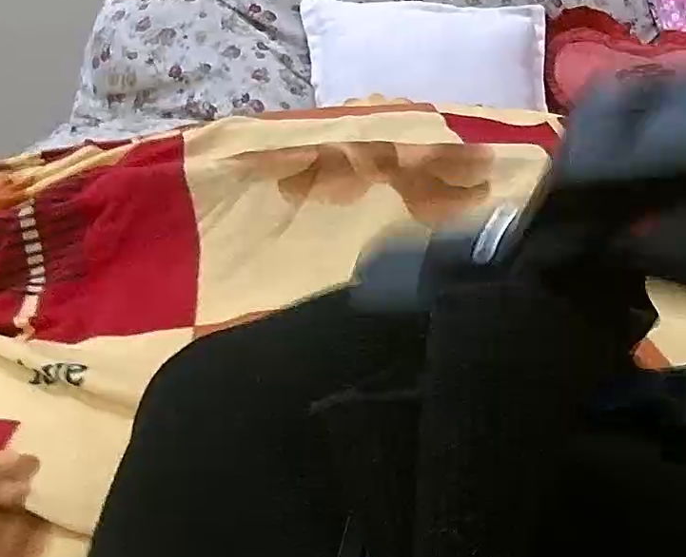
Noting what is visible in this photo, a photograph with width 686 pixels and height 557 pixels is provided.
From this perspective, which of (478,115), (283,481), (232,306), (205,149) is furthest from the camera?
(478,115)

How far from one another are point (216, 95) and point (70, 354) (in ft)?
2.409

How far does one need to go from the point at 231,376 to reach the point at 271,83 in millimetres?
850

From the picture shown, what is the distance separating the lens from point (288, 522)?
0.136m

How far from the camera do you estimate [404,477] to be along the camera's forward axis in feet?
0.260

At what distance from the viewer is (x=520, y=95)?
0.890 metres

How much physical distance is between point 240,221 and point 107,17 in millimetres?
807

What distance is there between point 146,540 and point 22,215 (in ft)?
1.119

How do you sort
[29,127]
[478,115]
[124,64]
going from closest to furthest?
[478,115] → [124,64] → [29,127]

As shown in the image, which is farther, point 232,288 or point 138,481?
point 232,288

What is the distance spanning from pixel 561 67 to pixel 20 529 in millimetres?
1019

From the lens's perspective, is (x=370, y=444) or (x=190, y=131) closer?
(x=370, y=444)

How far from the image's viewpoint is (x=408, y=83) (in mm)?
853

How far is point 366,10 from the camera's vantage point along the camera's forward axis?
92.1cm

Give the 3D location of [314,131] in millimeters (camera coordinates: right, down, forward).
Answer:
(-28, -135, 526)

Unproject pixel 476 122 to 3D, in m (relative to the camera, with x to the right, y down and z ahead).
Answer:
(0.131, -0.164, 0.580)

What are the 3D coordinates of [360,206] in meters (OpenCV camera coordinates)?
(0.010, -0.047, 0.381)

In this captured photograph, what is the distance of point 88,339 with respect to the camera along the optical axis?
32.4cm

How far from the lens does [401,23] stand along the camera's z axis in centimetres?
90.1

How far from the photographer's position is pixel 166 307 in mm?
348

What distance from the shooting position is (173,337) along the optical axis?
0.320m

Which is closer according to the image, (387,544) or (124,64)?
(387,544)

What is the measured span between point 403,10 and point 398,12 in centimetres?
1.2
